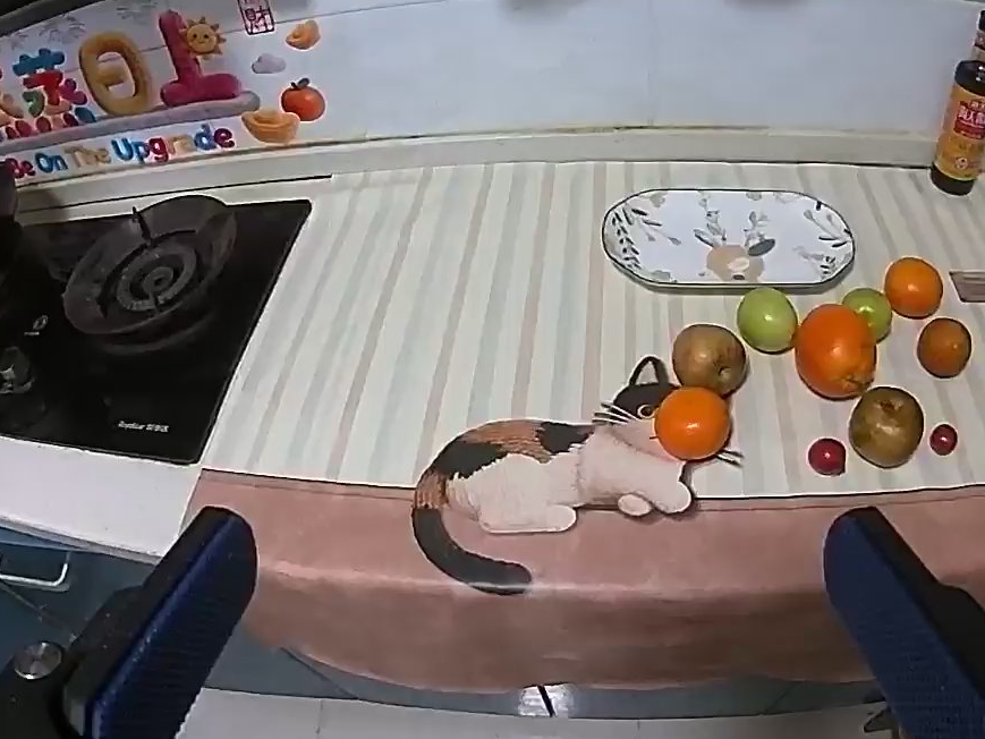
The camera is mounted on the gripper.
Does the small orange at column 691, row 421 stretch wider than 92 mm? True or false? False
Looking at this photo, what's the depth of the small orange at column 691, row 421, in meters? 0.547 m
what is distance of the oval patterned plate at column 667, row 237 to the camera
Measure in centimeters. 75.0 cm
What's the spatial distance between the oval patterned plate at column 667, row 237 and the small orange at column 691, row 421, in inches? 10.4 in
